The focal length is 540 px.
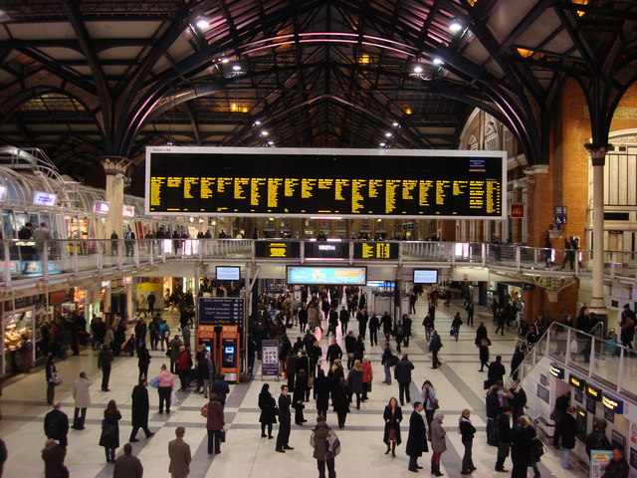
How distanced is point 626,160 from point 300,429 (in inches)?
751

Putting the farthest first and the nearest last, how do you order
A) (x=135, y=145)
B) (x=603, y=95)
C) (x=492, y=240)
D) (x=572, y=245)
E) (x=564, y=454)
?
(x=135, y=145)
(x=492, y=240)
(x=572, y=245)
(x=603, y=95)
(x=564, y=454)

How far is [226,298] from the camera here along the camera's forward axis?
52.7ft

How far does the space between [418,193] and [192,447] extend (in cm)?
1113

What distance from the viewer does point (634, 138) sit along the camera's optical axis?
22.9 meters

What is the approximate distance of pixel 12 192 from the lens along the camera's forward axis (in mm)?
19250

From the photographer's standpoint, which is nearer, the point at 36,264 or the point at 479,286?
the point at 36,264

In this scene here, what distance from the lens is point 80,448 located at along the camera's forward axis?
35.2 feet

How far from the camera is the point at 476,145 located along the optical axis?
36.9 m

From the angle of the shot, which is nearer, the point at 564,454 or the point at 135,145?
the point at 564,454

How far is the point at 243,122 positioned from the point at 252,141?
22.1 ft

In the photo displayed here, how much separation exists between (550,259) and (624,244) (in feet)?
19.6

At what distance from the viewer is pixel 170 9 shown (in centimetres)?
1984

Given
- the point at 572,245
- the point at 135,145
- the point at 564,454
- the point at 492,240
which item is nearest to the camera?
the point at 564,454

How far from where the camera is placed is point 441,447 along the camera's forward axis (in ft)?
31.8

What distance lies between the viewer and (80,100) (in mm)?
26781

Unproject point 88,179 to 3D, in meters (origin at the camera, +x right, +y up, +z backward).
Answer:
(-21.67, 5.57, -50.38)

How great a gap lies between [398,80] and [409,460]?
95.3ft

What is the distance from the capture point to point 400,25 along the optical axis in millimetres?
24672

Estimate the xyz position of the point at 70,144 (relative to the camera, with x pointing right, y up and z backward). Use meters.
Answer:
(-20.03, 7.59, -43.19)

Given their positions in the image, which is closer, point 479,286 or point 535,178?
point 535,178

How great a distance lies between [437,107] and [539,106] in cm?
1491

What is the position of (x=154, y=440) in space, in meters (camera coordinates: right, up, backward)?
(-3.44, -4.23, -11.24)
